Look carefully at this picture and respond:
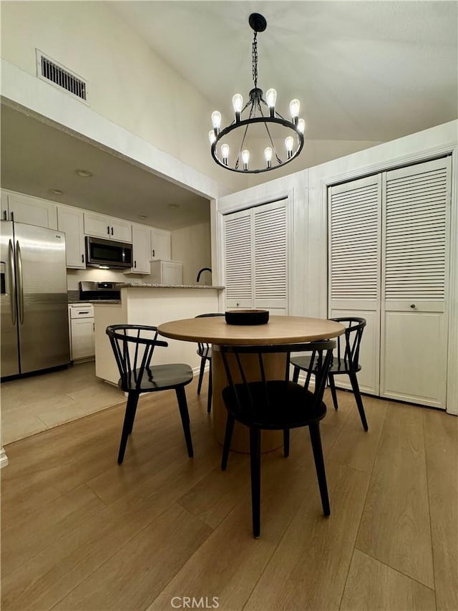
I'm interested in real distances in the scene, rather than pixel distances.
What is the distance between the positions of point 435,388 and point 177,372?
6.92 feet

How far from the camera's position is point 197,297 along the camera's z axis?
3.18m

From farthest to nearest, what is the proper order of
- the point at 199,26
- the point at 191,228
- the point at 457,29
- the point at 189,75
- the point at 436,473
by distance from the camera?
the point at 191,228, the point at 189,75, the point at 199,26, the point at 457,29, the point at 436,473

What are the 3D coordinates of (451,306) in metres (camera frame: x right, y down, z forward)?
(1.76, 0.01, 1.97)

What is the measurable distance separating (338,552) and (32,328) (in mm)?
3655

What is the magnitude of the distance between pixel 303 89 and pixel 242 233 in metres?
1.63

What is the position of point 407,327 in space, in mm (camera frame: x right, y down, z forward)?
(1550, 193, 2152)

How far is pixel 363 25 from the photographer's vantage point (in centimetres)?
190

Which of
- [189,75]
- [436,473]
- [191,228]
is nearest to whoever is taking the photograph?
[436,473]

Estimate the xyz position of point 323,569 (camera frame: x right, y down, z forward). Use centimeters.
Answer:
(33, 93, 87)

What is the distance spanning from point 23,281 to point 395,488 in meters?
3.94

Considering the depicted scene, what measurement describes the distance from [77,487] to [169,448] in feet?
1.67

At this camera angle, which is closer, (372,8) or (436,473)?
(436,473)

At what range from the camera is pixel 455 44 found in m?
1.90

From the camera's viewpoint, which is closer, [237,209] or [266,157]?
[266,157]

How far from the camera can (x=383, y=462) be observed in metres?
1.42

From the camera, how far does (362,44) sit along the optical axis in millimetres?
2043

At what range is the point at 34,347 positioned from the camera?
3109 millimetres

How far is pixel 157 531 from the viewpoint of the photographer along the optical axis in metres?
1.02

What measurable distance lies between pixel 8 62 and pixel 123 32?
124 centimetres

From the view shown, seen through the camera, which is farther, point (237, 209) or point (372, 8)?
point (237, 209)

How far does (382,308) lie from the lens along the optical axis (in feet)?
7.40

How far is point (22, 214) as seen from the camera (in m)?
3.48
